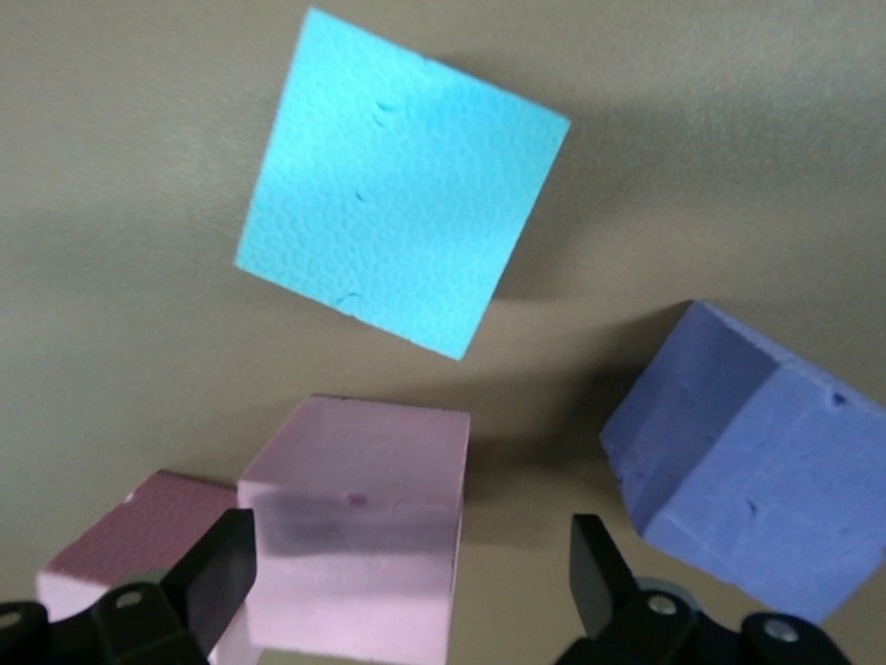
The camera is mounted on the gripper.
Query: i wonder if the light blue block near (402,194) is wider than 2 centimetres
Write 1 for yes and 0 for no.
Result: 1
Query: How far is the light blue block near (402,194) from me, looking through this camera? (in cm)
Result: 11.9
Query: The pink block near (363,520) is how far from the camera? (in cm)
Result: 14.8
